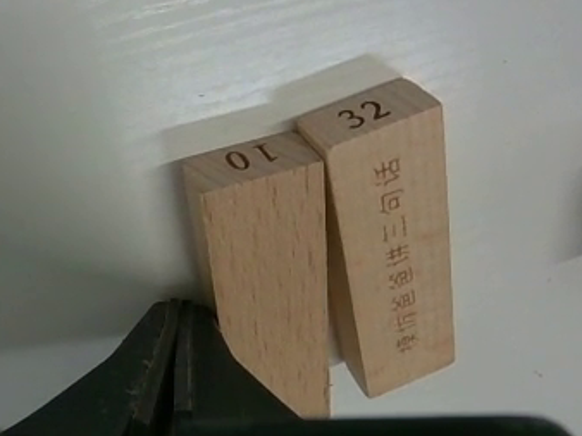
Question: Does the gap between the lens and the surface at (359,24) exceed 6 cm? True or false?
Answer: True.

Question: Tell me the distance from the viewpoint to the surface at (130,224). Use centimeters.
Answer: 13.2 cm.

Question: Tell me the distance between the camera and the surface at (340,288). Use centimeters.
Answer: 15.2 cm.

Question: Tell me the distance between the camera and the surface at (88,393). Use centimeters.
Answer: 8.8 cm.

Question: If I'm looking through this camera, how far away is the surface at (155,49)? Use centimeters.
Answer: 11.6 cm.

